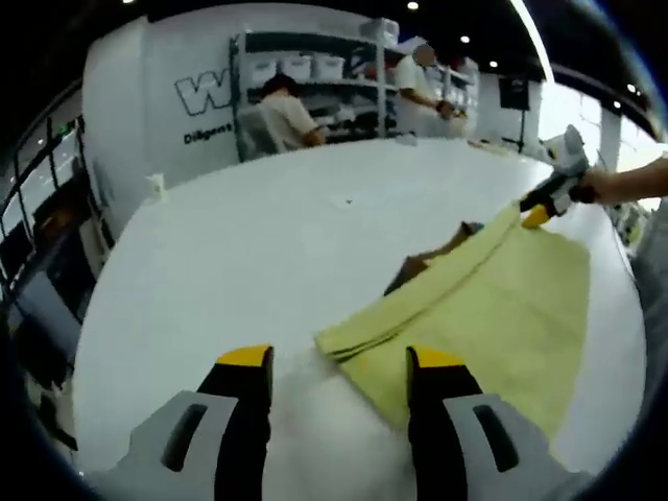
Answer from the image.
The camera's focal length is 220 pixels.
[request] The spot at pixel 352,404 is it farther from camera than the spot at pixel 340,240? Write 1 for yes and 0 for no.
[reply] 0
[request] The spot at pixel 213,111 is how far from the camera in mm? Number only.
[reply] 1682
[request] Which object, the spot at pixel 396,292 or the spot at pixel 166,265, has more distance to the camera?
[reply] spot at pixel 166,265
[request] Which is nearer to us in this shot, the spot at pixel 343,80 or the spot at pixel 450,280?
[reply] spot at pixel 450,280
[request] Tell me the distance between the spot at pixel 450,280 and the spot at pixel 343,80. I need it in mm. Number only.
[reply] 2283
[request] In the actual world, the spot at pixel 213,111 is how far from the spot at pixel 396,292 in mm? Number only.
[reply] 2522
